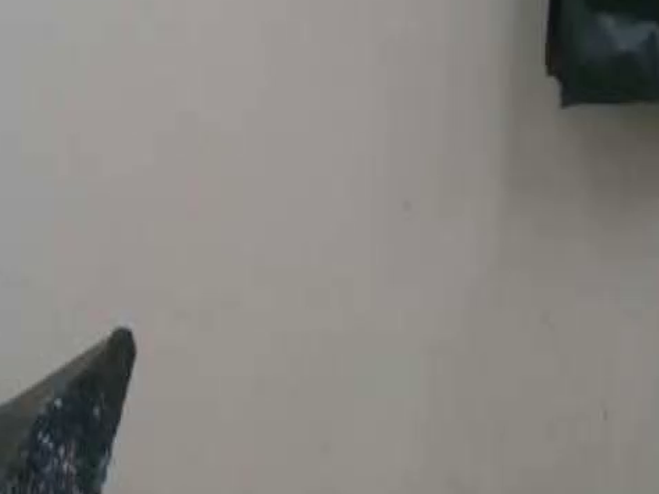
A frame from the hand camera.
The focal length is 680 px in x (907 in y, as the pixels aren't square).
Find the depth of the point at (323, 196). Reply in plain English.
In camera coordinates, the point at (323, 196) has a depth of 23.4 inches.
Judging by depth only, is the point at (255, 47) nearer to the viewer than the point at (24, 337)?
yes
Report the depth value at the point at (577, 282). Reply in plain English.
Looking through the camera, the point at (577, 282) is about 24.0 inches away.
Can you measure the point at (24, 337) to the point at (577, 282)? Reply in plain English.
The segment joining the point at (24, 337) and the point at (577, 282) has a length of 20.5 inches.
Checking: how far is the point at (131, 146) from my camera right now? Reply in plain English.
The depth of the point at (131, 146) is 22.9 inches.
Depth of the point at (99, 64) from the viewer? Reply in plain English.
In camera coordinates, the point at (99, 64) has a depth of 22.0 inches.
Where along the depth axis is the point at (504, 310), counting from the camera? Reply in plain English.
The estimated depth of the point at (504, 310) from the camera is 24.5 inches.
